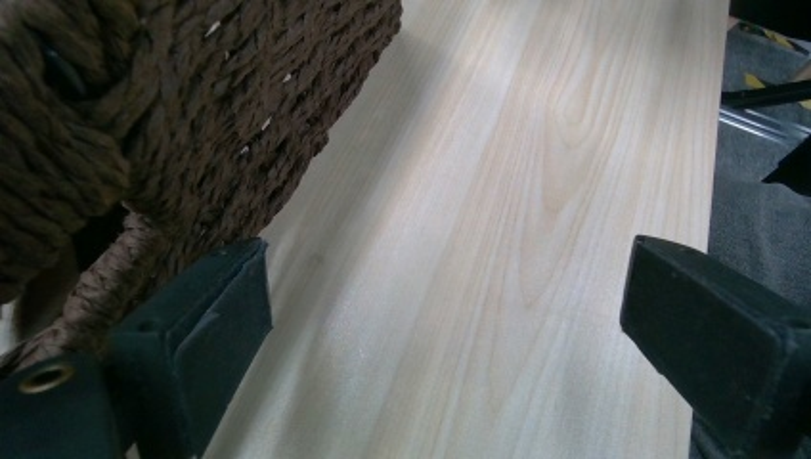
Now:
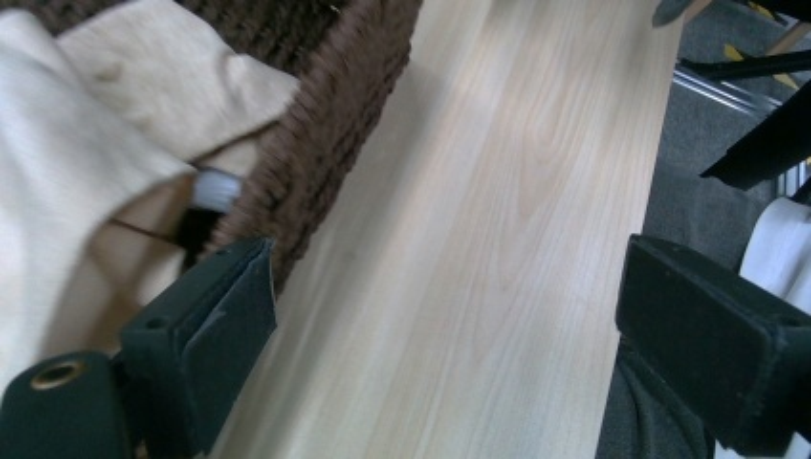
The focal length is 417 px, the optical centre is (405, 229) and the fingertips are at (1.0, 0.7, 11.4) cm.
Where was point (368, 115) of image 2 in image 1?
[343, 83]
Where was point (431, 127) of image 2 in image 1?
[428, 103]
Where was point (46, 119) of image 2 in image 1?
out of view
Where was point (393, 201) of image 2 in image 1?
[377, 190]
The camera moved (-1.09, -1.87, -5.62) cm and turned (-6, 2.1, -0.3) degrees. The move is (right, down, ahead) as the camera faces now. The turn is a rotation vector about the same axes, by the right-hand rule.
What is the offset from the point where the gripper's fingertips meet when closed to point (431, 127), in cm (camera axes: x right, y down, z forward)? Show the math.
Same point in image 1: (428, 103)
Lens distortion: small
Corrected for the turn = (428, 103) rotated by (6, -2.1, 0.3) degrees = (414, 54)
Shift in y = 54 - 127 = -73 px
Pixels from centre = 54 - 229 = -175 px
Depth = (focal length · move down - pixels from centre · move ahead) / shift = (417 · (-1.87) - (-175) · (-5.62)) / (-73) = (-779.79 - 983.5) / (-73) = -1763.29 / (-73) = 24.2 cm
Right of the camera = (x - centre x) · depth / focal length = (431 - 405) · 24.2 / 417 = 1.5 cm
Down from the camera = (y - centre y) · depth / focal length = (127 - 229) · 24.2 / 417 = -5.9 cm
From the fingertips = (right, down, depth) - fingertips = (1.5, -5.9, 24.2) - (1.0, 0.7, 11.4) = (0.5, -6.6, 12.8) cm
Would closing now pinch that exact spot? no
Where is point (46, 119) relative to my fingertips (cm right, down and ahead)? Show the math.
Same point in image 1: out of view, so can't triangulate
Depth by eye ≈ 13.1 cm
Right of the camera = (x - centre x) · depth / focal length = (46 - 405) · 13.1 / 417 = -11.3 cm
Down from the camera = (y - centre y) · depth / focal length = (119 - 229) · 13.1 / 417 = -3.5 cm
From the fingertips = (right, down, depth) - fingertips = (-11.3, -3.5, 13.1) - (1.0, 0.7, 11.4) = (-12.3, -4.2, 1.7) cm
Would closing now pinch that exact spot? no
